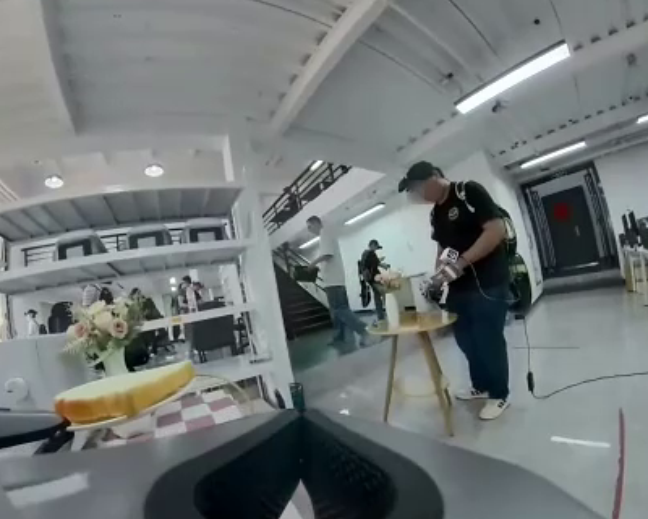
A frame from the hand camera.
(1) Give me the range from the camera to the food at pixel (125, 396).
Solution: ~13.5 cm
